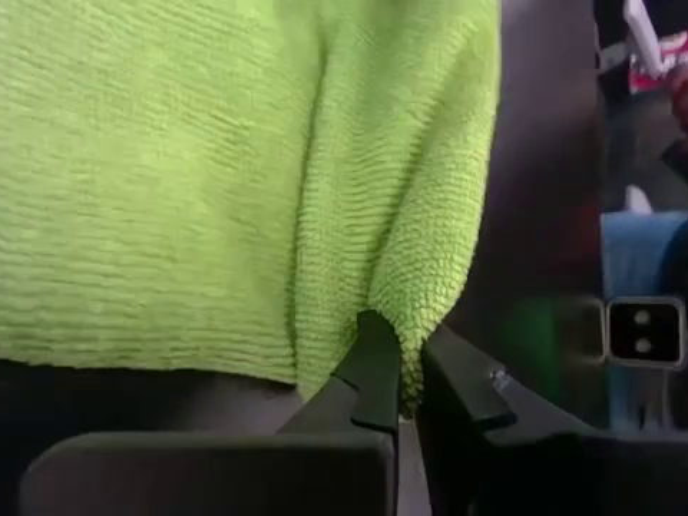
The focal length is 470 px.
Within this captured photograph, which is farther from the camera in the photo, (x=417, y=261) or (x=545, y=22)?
(x=545, y=22)

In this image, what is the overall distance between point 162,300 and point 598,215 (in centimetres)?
29.2

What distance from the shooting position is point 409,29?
4.61 inches

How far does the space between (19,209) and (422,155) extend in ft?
0.260

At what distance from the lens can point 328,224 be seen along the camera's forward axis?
11.0cm

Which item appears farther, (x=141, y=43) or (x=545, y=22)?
(x=545, y=22)

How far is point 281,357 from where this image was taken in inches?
4.16

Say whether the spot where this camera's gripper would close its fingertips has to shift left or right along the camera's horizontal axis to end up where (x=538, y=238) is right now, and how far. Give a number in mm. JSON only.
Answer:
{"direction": "right", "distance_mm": 80}

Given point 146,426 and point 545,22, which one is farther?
point 545,22

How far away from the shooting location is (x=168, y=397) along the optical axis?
8.9 centimetres

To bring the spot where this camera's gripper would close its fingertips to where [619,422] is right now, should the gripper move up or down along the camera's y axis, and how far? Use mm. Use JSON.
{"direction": "down", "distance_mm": 93}

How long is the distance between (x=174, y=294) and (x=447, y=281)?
0.054 m

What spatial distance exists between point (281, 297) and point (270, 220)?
0.018 metres

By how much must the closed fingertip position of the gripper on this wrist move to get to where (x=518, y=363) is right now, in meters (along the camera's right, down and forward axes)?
(0.063, 0.026, 0.091)

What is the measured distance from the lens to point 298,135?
11.3 cm

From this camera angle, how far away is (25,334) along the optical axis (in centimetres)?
7.2

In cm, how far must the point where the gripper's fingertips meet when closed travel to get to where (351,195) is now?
3.7

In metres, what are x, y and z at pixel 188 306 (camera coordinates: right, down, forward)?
(-0.030, 0.009, 0.090)

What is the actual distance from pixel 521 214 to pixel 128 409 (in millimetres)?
176

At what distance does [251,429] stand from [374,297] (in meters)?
0.040

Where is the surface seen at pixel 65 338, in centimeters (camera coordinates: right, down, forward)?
(-4.5, 1.3, 7.6)

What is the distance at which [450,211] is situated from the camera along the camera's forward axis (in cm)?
10.1

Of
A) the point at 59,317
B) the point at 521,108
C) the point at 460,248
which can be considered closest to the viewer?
the point at 59,317

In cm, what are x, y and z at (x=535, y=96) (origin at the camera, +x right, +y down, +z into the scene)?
(9.3, -7.8, 22.3)

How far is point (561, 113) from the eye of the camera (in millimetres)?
249

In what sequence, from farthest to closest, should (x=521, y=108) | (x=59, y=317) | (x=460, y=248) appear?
(x=521, y=108)
(x=460, y=248)
(x=59, y=317)

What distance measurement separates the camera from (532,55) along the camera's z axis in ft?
0.732
